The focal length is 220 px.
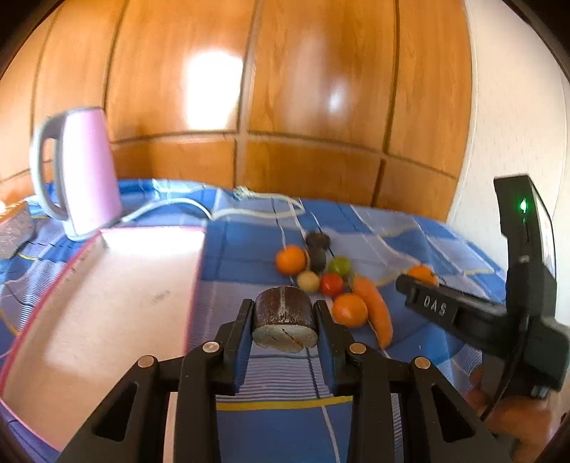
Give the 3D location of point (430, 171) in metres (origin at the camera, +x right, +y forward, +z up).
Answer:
(0.473, 0.555, 0.244)

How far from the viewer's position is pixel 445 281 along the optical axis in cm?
30.3

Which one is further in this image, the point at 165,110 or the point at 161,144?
the point at 161,144

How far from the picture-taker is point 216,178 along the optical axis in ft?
1.626

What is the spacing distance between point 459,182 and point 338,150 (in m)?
0.515

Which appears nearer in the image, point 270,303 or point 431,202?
point 270,303

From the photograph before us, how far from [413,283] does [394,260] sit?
0.821 feet

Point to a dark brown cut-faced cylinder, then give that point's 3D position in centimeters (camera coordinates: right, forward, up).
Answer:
(284, 321), at (0.1, 9.5, -3.3)

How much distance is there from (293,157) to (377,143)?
0.777 feet

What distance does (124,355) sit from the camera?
0.136 metres

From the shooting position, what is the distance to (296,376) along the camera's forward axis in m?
0.156

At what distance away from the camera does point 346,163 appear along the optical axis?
0.521 m

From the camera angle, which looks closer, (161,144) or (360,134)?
(161,144)

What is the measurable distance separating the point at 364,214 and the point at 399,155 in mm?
224

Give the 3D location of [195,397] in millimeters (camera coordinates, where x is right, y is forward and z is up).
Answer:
(-26, 50, -44)

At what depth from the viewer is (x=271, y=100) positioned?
41.9cm

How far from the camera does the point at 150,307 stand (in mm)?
192

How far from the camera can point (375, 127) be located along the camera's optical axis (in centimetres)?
47.6
